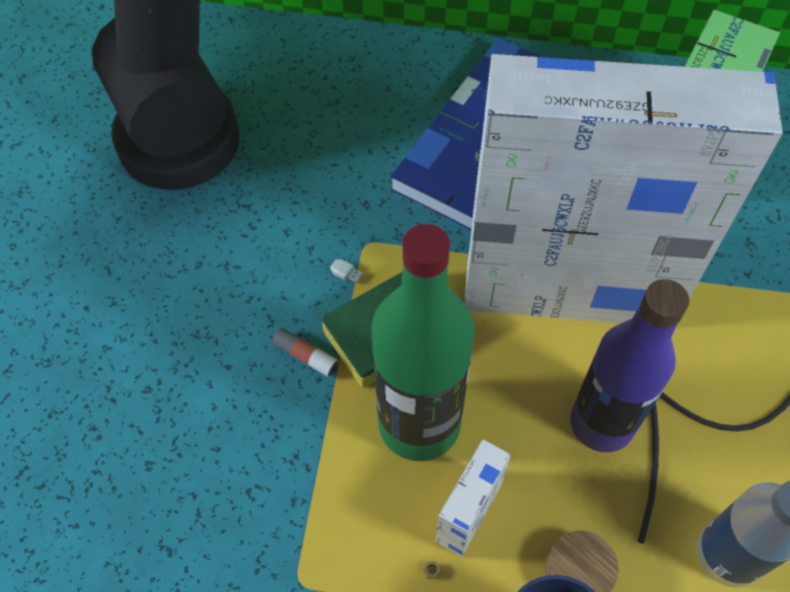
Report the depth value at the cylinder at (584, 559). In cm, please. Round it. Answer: 73
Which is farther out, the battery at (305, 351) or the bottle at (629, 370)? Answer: battery
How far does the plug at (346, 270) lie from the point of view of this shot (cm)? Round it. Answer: 89
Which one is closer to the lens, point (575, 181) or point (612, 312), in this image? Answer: point (575, 181)
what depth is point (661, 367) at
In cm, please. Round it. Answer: 67
